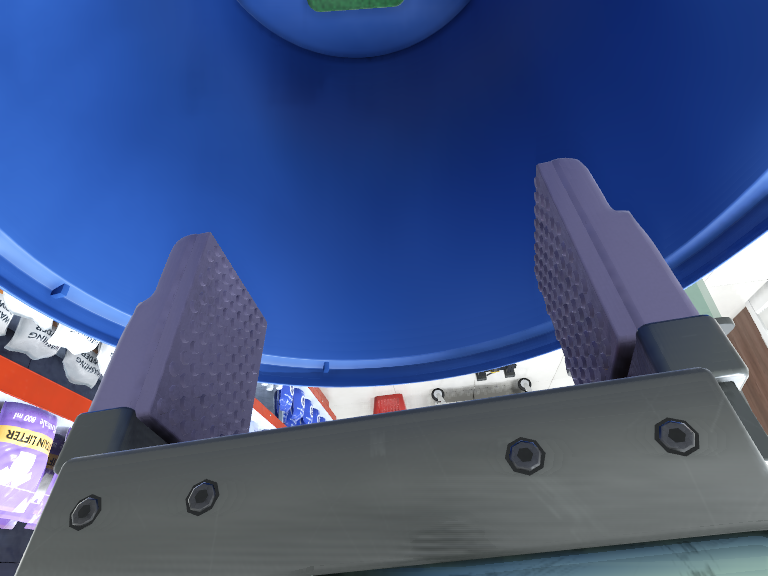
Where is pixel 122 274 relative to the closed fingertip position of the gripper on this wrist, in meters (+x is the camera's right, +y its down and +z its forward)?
(-0.117, 0.003, 0.087)

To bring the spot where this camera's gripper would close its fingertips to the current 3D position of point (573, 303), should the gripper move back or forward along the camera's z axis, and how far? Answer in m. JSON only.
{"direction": "back", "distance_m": 0.032}

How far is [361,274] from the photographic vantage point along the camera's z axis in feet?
0.992

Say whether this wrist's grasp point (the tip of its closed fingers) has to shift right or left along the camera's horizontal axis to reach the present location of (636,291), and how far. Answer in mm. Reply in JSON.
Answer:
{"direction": "right", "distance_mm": 42}

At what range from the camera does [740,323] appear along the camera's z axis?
9.675ft

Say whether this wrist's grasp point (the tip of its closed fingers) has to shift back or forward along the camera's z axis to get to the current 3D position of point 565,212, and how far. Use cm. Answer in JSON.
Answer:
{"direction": "back", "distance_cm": 3.3}

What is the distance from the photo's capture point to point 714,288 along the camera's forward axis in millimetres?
2681

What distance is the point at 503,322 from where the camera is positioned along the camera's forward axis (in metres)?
0.270

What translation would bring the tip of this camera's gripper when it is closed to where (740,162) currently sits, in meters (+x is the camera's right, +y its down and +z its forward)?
(0.130, -0.037, 0.046)

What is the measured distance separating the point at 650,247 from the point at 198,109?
270 mm

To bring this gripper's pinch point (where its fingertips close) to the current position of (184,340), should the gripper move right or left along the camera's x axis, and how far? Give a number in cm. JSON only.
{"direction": "left", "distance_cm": 4.2}

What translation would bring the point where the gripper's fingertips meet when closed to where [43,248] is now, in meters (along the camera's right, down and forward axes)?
(-0.128, -0.006, 0.051)

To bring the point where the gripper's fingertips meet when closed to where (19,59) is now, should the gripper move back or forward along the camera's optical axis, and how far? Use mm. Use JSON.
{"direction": "forward", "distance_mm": 34}

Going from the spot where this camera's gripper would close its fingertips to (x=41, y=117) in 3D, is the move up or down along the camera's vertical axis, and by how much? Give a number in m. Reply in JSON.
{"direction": "up", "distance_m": 0.054}

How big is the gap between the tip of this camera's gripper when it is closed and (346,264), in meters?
0.175

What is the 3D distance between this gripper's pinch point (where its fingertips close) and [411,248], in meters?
0.179

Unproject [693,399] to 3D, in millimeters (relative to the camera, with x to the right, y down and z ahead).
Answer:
(38, 14, 60)

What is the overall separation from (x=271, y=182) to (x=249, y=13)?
0.139 meters

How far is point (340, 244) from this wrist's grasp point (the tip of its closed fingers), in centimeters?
18.2

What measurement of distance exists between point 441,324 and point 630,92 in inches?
5.94
